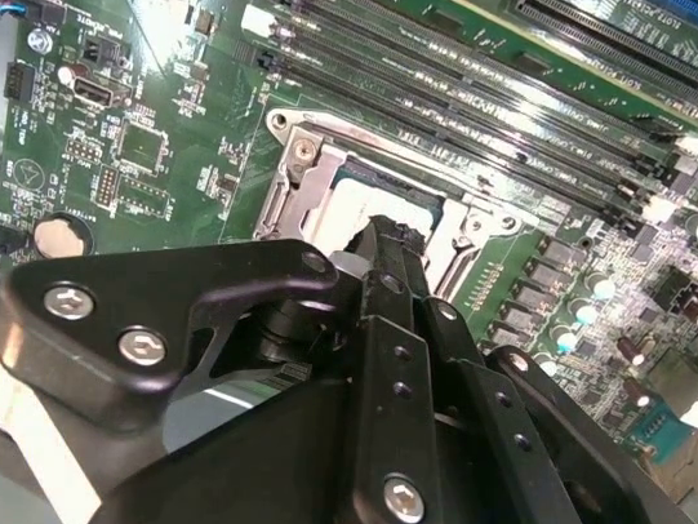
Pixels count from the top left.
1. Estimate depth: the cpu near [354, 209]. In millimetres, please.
That's 191 mm.
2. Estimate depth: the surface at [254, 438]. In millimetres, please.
That's 68 mm.
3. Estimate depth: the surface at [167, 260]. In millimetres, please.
That's 88 mm.
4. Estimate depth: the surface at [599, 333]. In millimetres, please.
That's 214 mm.
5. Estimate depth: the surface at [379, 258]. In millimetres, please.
That's 134 mm.
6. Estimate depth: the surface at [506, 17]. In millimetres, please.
That's 171 mm.
